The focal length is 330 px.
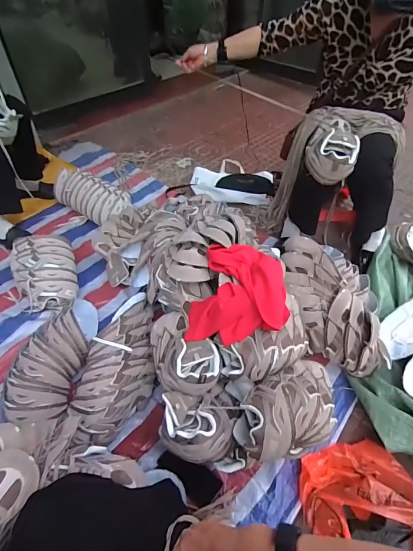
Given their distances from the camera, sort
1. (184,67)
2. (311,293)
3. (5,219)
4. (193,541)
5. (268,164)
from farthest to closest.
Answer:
(268,164) > (5,219) > (184,67) > (311,293) > (193,541)

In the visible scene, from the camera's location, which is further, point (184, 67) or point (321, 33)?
point (184, 67)

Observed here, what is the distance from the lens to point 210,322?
76.9cm

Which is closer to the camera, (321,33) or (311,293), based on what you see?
(311,293)

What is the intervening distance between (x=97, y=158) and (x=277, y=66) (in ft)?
4.952

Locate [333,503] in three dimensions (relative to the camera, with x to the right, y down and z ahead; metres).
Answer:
(0.287, 0.515, 0.747)

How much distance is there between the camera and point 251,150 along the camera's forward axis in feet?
6.067

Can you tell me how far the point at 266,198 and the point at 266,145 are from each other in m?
0.568

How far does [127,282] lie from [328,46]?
1.008 metres

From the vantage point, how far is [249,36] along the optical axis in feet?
3.578

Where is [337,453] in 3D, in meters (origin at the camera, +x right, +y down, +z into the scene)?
(0.324, 0.440, 0.817)

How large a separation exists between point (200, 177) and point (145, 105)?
2.894ft

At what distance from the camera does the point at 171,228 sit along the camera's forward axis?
1.014m

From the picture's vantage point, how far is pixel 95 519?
645 mm

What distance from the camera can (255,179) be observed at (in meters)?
1.552

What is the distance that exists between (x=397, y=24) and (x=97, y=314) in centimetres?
123.5

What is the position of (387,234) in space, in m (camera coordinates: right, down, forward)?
(0.685, -0.155, 1.248)

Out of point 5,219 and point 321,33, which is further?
point 5,219

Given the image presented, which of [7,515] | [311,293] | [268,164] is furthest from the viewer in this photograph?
[268,164]

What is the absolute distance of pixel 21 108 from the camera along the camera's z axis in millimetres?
1204

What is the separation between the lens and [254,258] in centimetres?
80.6

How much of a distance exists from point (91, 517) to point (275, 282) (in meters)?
0.605

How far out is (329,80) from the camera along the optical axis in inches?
42.97
